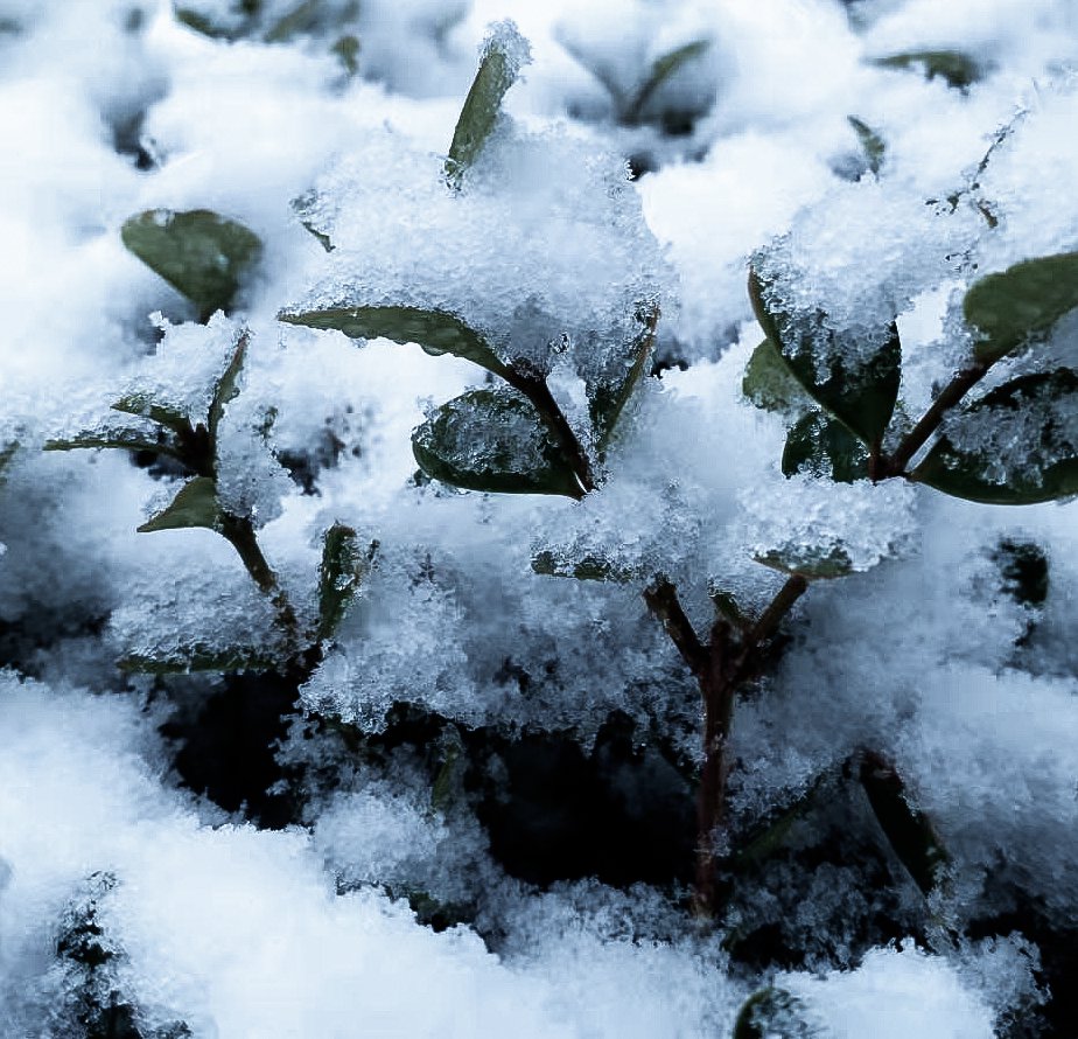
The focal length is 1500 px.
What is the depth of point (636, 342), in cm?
16.9
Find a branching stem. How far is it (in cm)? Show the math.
Location: (719, 705)
Edges: (702, 915), (721, 619)
Size in the image = √((721 − 702)² + (915 − 619)²) = 297 px
True size ≈ 3.5 cm
Distance from the camera = focal length × true size ÷ size in the image = 1500 × 3.5 ÷ 297 = 17.7 cm
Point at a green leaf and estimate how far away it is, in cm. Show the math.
Location: (406, 330)
Edges: (280, 314), (506, 368)
Size in the image = √((506 − 280)² + (368 − 314)²) = 232 px
True size ≈ 2.4 cm
Distance from the camera = focal length × true size ÷ size in the image = 1500 × 2.4 ÷ 232 = 15.5 cm
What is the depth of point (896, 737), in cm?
19.5
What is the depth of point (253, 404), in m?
0.209
